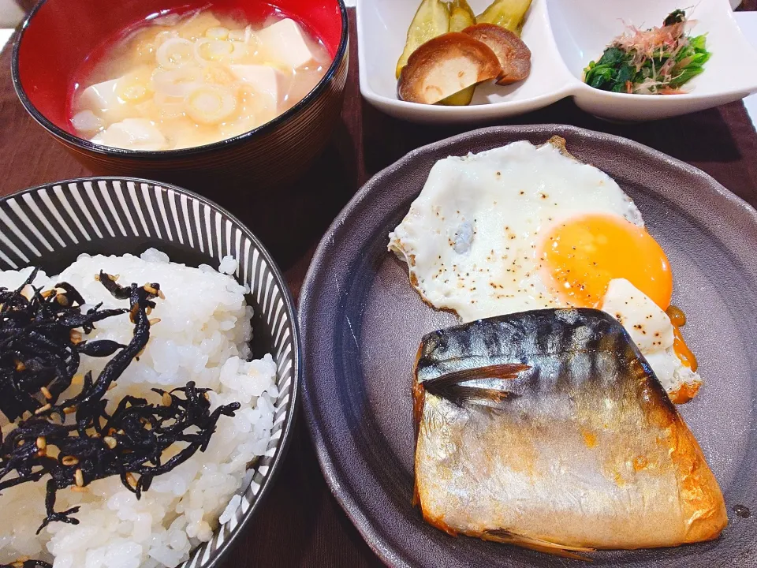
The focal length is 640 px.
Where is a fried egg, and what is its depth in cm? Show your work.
Position in the image: (540, 246)
Opposite edges: (419, 196), (668, 298)
Size in pixels = √((668 − 419)² + (298 − 196)²) = 269 px
Physical size ≈ 10.4 cm
Distance from the camera = focal length × physical size ÷ size in pixels = 640 × 10.4 ÷ 269 = 24.7 cm
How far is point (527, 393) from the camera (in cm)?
19.9
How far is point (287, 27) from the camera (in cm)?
25.3
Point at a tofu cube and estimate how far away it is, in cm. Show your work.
Position in the image: (132, 136)
Opposite edges: (92, 138), (165, 137)
Size in pixels = √((165 − 92)² + (138 − 137)²) = 73 px
Physical size ≈ 2.6 cm
Distance from the camera = focal length × physical size ÷ size in pixels = 640 × 2.6 ÷ 73 = 22.8 cm
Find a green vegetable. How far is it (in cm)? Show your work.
Position in the image: (650, 59)
Opposite edges: (583, 80), (705, 43)
Size in pixels = √((705 − 583)² + (80 − 43)²) = 127 px
Physical size ≈ 5.8 cm
Distance from the camera = focal length × physical size ÷ size in pixels = 640 × 5.8 ÷ 127 = 29.2 cm
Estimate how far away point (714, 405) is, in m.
0.22
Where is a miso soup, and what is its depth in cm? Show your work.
Position in the image: (196, 80)
Opposite edges: (73, 109), (326, 52)
Size in pixels = √((326 − 73)² + (109 − 52)²) = 259 px
Physical size ≈ 9.9 cm
Distance from the camera = focal length × physical size ÷ size in pixels = 640 × 9.9 ÷ 259 = 24.5 cm
